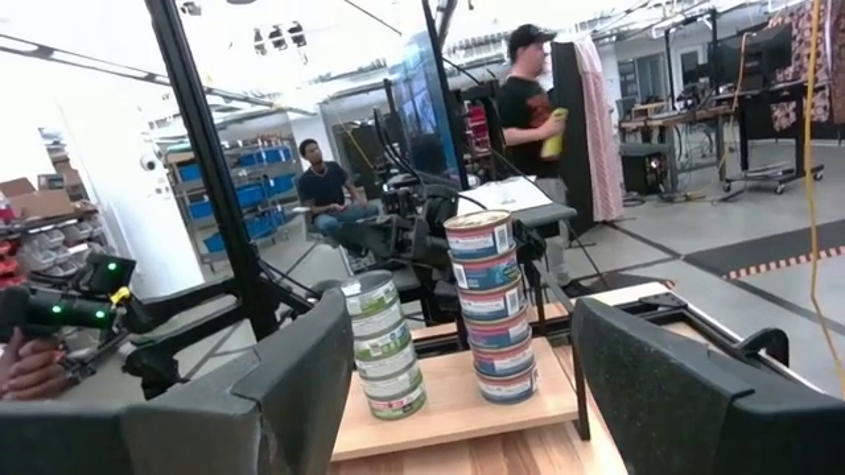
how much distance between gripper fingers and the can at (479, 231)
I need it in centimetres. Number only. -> 39.8
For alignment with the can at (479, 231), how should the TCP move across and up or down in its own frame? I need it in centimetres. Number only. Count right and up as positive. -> 4.9, -10.8
